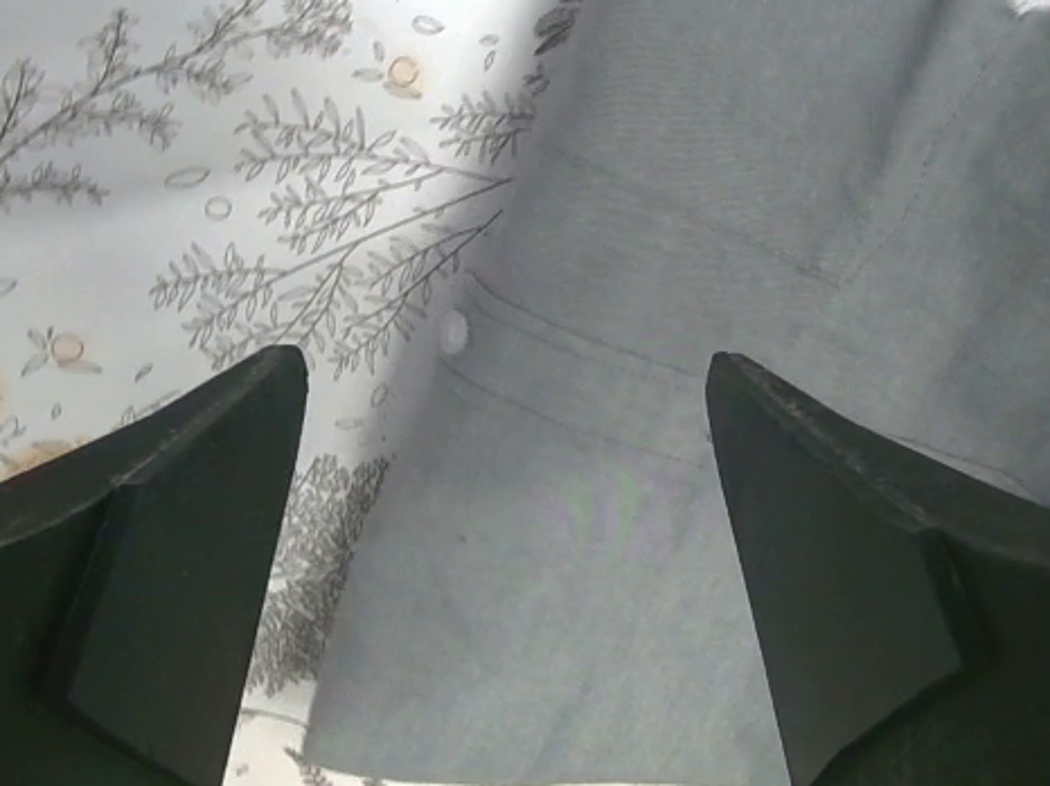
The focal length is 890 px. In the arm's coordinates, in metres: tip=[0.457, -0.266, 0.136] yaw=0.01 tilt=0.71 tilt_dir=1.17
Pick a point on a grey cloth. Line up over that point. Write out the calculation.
Grey cloth: at (801, 210)
Where the gripper would land: (382, 236)
Gap right in the image ≈ 0.121 m
Gap up in the image ≈ 0.006 m
Image right, in the arm's axes = (cos(yaw), sin(yaw)) = (cos(0.01), sin(0.01)) = (1.000, 0.010)
Image up, in the arm's axes = (-sin(yaw), cos(yaw)) = (-0.010, 1.000)
Move = gap right * image right + gap up * image up = 0.121 * (1.000, 0.010) + 0.006 * (-0.010, 1.000) = (0.121, 0.007) m
Goal = tip + move = (0.457, -0.266) + (0.121, 0.007) = (0.578, -0.259) m
Distance to move = sqrt(0.121^2 + 0.007^2) = 0.121 m
Lined up to begin with (within 0.02 m)? 0.121 >= 0.02, so no
